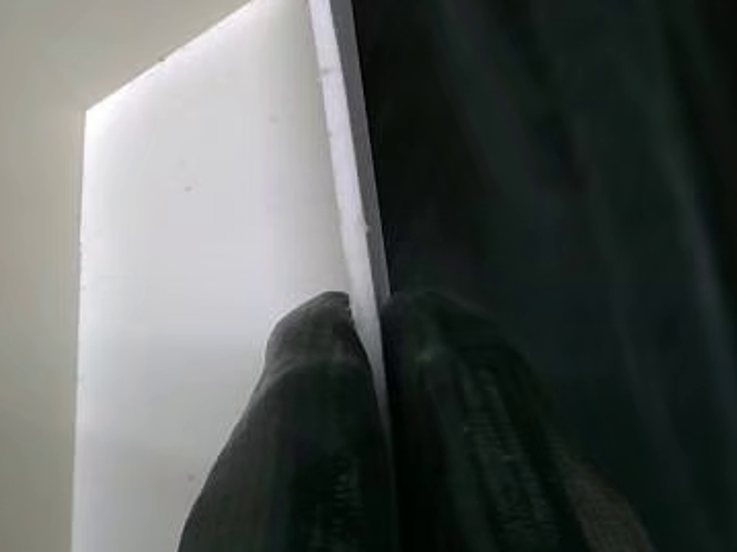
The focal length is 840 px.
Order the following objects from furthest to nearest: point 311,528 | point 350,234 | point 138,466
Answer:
1. point 138,466
2. point 350,234
3. point 311,528

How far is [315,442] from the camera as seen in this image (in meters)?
0.061

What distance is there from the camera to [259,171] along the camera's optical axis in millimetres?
132

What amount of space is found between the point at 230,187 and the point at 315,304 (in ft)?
0.202

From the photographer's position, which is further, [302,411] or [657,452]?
[657,452]

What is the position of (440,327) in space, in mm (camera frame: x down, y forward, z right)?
(4, 74, 6)

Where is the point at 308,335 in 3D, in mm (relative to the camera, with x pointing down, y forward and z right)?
(5, 74, -5)

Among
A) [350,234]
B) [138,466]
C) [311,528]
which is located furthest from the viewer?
[138,466]

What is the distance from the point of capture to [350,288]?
3.58 inches

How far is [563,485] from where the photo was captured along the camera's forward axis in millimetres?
66

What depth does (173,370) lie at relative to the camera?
0.424 ft

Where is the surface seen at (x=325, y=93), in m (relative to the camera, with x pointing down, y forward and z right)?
(-0.025, 0.112, -0.006)

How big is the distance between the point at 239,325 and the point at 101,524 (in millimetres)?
36

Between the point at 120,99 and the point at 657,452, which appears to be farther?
the point at 120,99

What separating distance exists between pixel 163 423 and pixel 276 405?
0.212ft

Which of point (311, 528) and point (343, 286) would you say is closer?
point (311, 528)

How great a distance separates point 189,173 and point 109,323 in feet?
0.100

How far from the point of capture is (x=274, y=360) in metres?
0.075

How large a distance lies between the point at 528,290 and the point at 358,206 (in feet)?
0.119

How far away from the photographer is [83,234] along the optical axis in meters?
0.143

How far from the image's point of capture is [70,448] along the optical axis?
0.419ft

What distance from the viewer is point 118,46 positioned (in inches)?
6.03

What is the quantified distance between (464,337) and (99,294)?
0.084m
